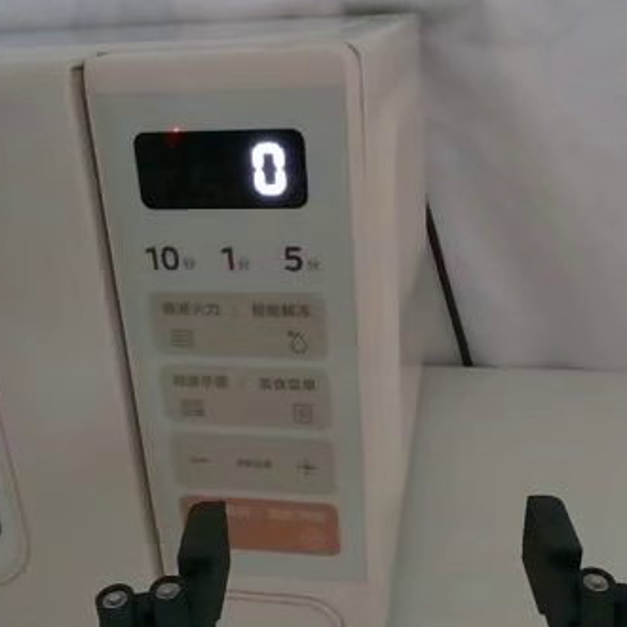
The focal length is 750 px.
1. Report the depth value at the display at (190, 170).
22.4cm
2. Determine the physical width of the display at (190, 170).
2.3cm
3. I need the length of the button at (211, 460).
5.7cm
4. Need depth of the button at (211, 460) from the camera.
26.0cm
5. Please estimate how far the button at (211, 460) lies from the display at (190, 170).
10.3cm
